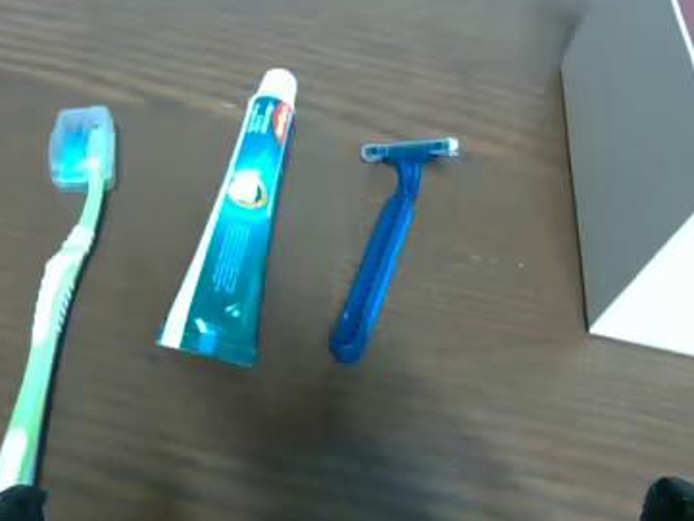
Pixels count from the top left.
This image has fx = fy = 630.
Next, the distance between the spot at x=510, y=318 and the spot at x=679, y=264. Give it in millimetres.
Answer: My estimate is 65 millimetres.
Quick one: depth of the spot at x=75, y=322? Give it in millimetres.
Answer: 220 millimetres.
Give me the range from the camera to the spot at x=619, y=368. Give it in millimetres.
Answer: About 248 millimetres.
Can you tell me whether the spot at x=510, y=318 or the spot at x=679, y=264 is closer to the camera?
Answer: I'd say the spot at x=679, y=264.
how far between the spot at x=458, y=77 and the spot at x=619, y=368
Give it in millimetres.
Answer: It's about 180 millimetres.
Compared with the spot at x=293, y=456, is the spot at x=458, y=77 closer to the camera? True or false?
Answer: False.
